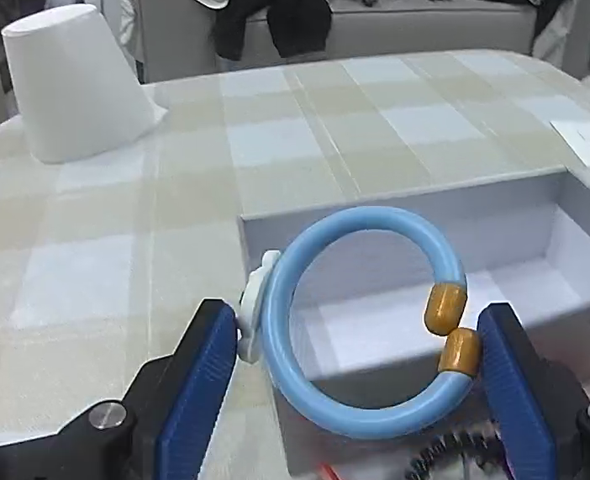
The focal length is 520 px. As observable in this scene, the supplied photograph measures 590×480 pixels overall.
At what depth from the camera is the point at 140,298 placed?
28.5 cm

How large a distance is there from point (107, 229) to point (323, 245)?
0.25 m

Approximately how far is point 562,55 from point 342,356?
56.93 inches

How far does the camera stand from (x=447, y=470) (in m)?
0.19

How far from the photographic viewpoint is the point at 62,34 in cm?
36.8

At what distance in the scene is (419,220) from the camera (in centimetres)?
13.1

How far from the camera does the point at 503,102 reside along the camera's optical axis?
19.13 inches

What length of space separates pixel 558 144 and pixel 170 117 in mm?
364

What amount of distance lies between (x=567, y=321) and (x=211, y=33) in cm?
112.5

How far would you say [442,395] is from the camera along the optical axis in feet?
0.36

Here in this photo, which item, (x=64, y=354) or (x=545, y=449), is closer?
(x=545, y=449)

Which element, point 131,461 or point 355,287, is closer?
point 131,461

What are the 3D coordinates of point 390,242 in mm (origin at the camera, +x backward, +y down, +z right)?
(-260, 2, 48)

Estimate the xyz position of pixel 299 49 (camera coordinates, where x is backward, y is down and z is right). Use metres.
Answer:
(-1.179, -0.453, 0.005)

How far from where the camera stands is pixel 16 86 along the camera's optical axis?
382 millimetres

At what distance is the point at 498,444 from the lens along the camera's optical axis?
190 millimetres
